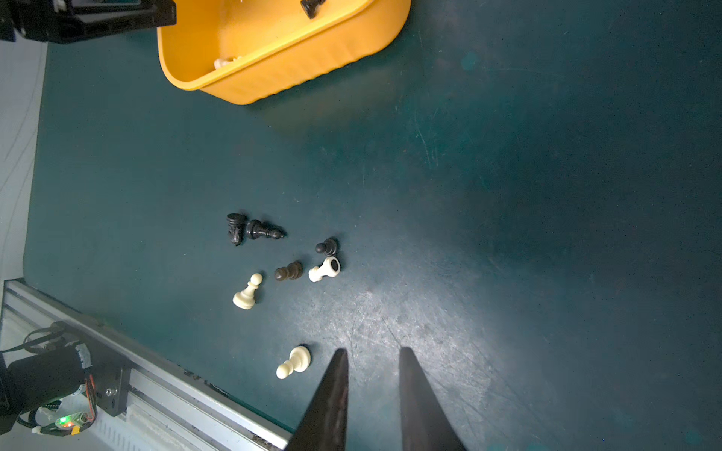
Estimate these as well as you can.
Which of pixel x=135, y=62 and the white pawn seen at x=293, y=362 is the camera farther from? -> Of pixel x=135, y=62 and the white pawn seen at x=293, y=362, the camera is farther from pixel x=135, y=62.
How far is the storage box seen at x=292, y=58 from where the picture was taken? [centimetres] -> Relative to the camera, the storage box seen at x=292, y=58 sits at a depth of 21.0 centimetres.
Next, the distance between the storage box seen at x=292, y=58 and the white pawn seen at x=293, y=362. [centimetres] -> The segment joining the storage box seen at x=292, y=58 and the white pawn seen at x=293, y=362 has a length of 25.2 centimetres.
